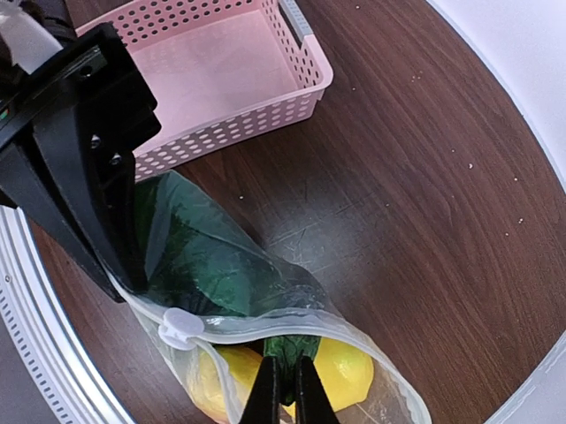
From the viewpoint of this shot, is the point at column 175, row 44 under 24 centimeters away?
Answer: No.
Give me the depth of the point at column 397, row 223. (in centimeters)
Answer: It's roughly 32.3 centimeters from the lens.
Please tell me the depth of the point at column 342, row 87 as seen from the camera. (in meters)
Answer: The point at column 342, row 87 sits about 0.345 meters away.
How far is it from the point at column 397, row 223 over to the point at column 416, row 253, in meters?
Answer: Roughly 0.041 meters.
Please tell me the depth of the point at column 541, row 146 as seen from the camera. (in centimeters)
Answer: Depth: 35.1 centimeters.
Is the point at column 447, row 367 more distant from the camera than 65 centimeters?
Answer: No.
